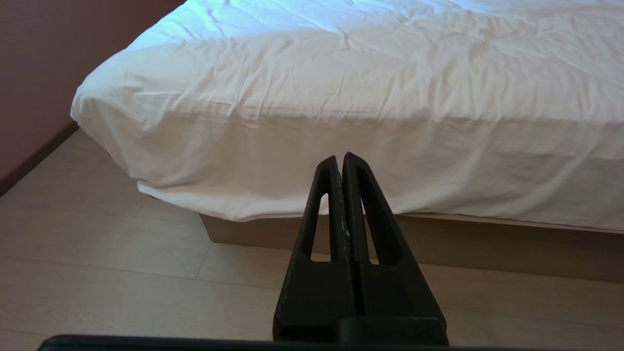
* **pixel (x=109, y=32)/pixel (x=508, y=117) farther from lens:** Pixel (x=109, y=32)
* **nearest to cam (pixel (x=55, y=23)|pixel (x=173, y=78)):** Pixel (x=173, y=78)
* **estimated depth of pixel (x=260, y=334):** 32.3 inches
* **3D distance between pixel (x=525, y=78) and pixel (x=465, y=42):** 6.7 inches
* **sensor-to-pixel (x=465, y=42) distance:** 26.1 inches
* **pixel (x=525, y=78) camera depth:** 21.4 inches
